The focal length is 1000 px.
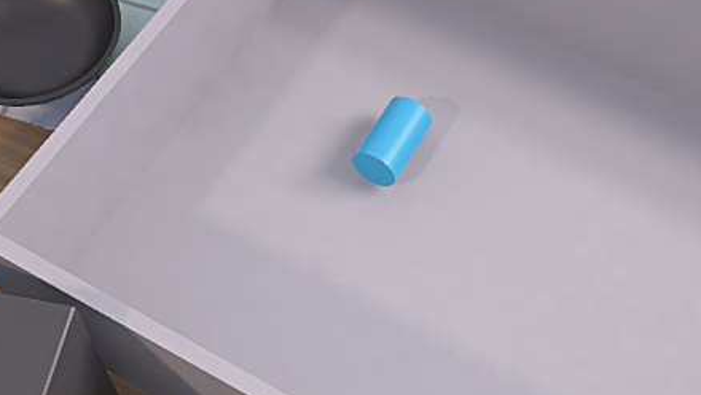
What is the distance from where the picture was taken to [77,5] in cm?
50.0

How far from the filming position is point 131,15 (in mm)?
509

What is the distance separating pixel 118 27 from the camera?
0.476m

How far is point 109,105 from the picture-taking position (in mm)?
400

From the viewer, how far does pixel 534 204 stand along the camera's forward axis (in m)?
0.461

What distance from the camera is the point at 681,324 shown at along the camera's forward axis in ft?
1.425

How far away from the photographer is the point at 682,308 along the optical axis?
0.438 meters

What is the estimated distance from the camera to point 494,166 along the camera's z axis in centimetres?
47.1
